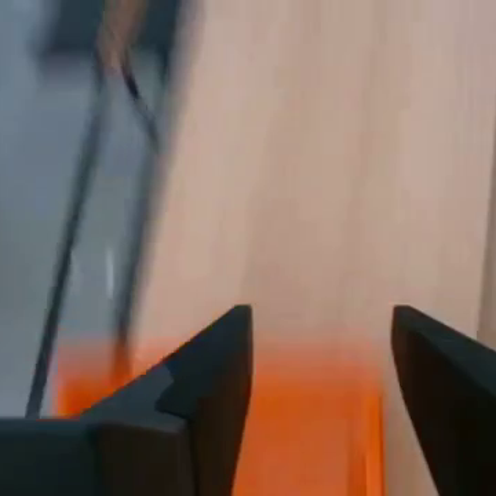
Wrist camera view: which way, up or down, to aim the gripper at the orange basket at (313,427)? down
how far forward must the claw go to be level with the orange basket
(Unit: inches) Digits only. 3.4
